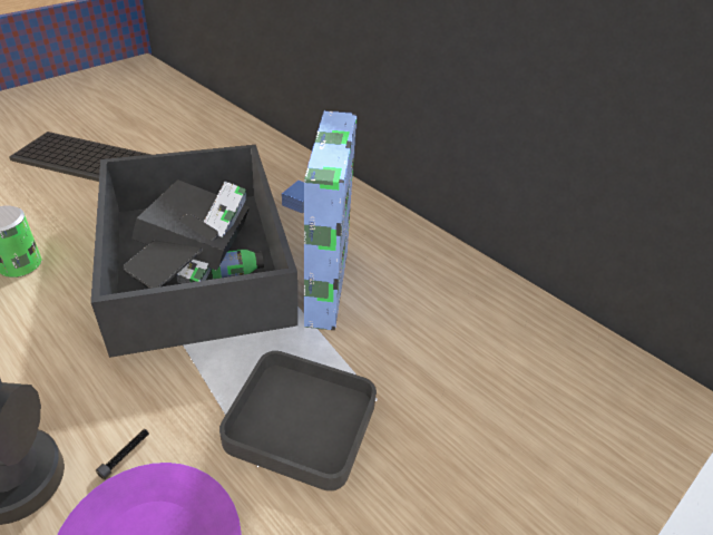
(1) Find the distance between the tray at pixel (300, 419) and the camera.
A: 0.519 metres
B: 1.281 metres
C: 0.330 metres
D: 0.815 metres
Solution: D
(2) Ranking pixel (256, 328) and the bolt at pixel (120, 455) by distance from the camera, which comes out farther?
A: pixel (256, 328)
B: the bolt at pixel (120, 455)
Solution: A
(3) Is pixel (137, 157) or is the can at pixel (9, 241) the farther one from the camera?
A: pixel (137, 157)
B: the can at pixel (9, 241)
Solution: A
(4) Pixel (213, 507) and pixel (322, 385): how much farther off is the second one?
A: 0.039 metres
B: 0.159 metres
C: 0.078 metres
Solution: B
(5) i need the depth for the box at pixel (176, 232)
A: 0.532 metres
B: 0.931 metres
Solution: B
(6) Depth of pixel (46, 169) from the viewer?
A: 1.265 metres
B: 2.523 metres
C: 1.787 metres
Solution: A
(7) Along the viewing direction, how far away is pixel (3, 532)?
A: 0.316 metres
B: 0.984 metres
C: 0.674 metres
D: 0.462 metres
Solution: C
